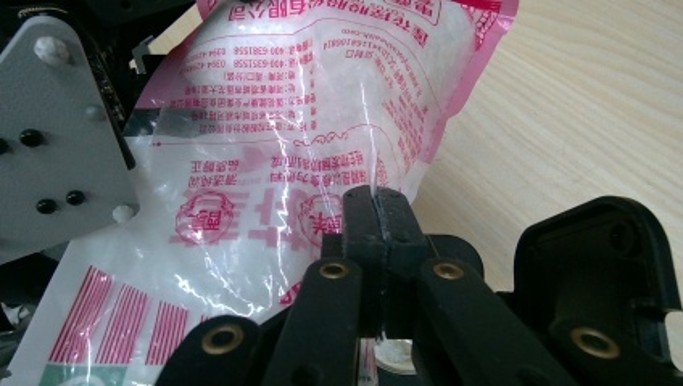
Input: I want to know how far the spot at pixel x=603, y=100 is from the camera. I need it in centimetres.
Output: The depth is 24.6 cm.
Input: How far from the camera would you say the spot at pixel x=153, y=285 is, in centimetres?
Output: Around 9.0 cm.
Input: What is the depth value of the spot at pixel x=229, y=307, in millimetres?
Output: About 91 mm from the camera.
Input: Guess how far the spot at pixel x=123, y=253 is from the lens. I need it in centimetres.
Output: It's roughly 11.2 cm from the lens.
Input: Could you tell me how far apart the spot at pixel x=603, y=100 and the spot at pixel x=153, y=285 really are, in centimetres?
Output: 29.5 cm or so.
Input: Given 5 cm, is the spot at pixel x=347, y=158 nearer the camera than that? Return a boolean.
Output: False
